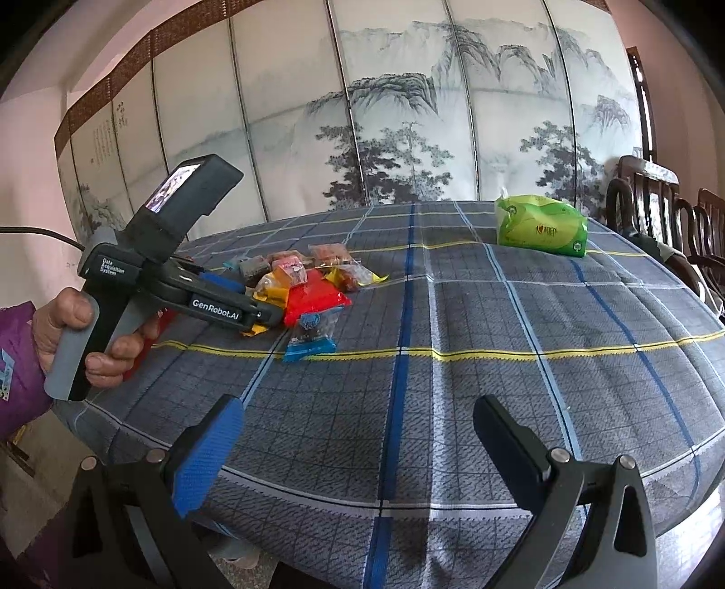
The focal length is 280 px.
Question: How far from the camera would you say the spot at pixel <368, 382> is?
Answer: 17.2 centimeters.

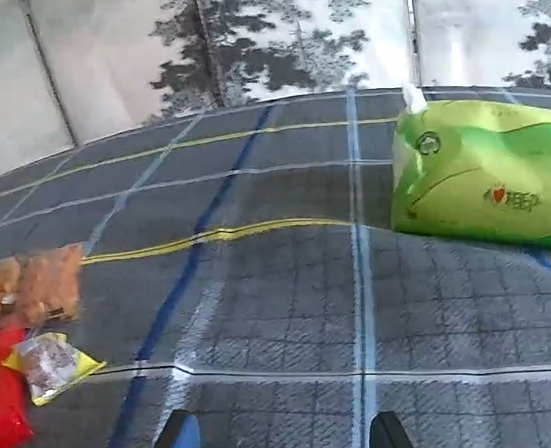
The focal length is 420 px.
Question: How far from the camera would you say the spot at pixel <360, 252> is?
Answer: 21.9 centimeters.

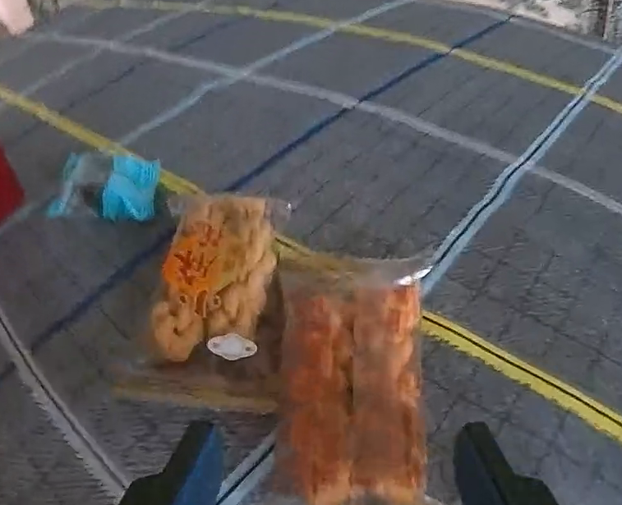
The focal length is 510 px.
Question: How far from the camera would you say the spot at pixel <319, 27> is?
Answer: 39.0 centimeters.

